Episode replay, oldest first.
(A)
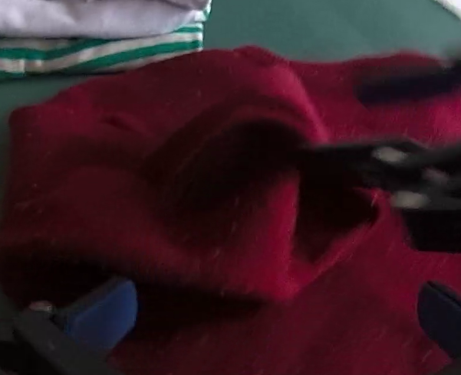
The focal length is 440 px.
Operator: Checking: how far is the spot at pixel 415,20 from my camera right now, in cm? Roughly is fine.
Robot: 57 cm.
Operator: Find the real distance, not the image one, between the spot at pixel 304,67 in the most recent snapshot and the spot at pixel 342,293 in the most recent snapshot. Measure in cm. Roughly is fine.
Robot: 24 cm.
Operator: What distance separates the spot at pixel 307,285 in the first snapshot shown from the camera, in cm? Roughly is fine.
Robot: 22 cm.
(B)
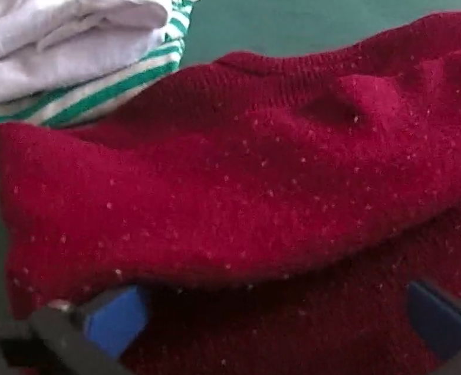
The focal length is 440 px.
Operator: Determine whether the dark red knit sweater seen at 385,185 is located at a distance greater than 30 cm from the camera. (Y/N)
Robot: N.
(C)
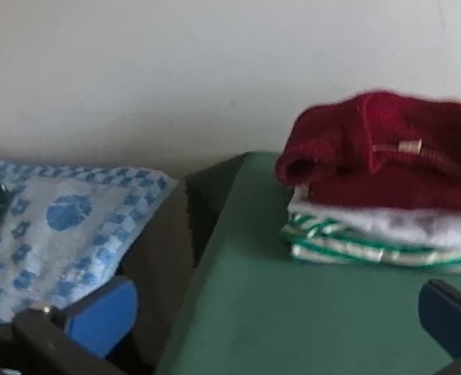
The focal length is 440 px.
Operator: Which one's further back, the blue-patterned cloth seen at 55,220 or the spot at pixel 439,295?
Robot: The blue-patterned cloth seen at 55,220.
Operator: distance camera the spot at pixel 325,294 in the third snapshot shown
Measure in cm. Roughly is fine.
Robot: 44 cm.
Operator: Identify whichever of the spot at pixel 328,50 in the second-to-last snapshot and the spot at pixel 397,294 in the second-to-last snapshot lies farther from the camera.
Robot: The spot at pixel 328,50 in the second-to-last snapshot.
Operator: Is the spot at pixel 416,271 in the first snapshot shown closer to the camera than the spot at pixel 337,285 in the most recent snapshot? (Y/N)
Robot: Y.
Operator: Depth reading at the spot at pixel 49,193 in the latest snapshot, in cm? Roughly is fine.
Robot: 62 cm.
